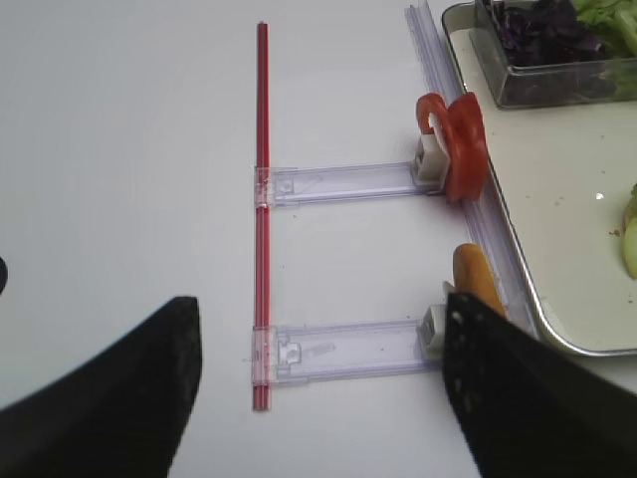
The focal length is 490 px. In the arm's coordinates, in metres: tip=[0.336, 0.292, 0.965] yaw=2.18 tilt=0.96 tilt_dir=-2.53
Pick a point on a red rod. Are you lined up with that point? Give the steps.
Red rod: pixel (262, 281)
Going straight down, the gripper lands at: (319, 453)
Offset right in the image ≈ -0.041 m
Offset up in the image ≈ 0.115 m
Image right, in the arm's axes = (cos(yaw), sin(yaw)) = (cos(2.18), sin(2.18)) = (-0.572, 0.820)
Image up, in the arm's axes = (-sin(yaw), cos(yaw)) = (-0.820, -0.572)
Move = offset right × image right + offset up × image up = -0.041 × (-0.572, 0.820) + 0.115 × (-0.820, -0.572) = (-0.071, -0.099) m
Target = tip + move = (0.336, 0.292) + (-0.071, -0.099) = (0.265, 0.193) m
Length of the move = √((-0.071)² + (-0.099)²) = 0.122 m
Lined up (within 0.02 m)? 0.122 ≥ 0.02, so no
